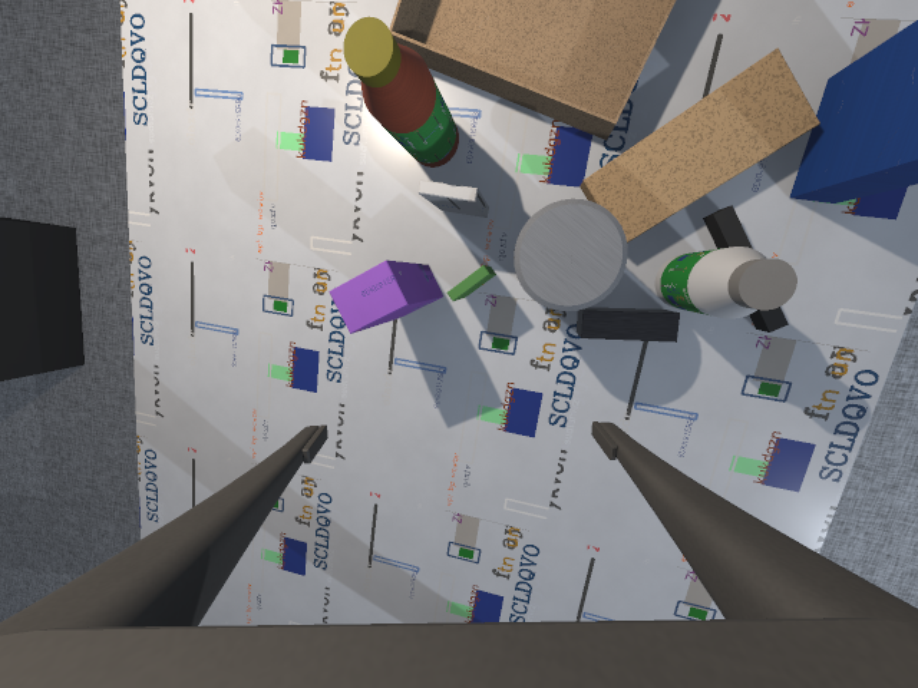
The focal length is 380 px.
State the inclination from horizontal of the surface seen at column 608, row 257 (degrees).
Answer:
0 deg
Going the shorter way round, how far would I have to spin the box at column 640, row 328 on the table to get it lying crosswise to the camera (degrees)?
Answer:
1 deg
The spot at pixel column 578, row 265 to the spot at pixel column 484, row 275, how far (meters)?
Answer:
0.082m
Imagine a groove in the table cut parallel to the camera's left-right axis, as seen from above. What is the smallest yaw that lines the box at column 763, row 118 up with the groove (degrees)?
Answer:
33 deg
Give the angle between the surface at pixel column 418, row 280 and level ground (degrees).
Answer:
90 deg
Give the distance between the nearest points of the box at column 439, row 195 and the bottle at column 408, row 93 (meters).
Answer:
0.031m
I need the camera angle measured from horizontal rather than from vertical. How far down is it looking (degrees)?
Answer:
75 deg
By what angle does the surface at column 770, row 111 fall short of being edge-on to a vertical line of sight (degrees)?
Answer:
90 deg
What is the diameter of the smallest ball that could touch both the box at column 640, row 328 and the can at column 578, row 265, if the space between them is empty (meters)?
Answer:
0.010m
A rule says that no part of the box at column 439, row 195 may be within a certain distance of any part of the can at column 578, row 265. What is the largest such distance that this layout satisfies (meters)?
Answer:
0.042m
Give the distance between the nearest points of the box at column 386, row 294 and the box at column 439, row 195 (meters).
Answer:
0.053m
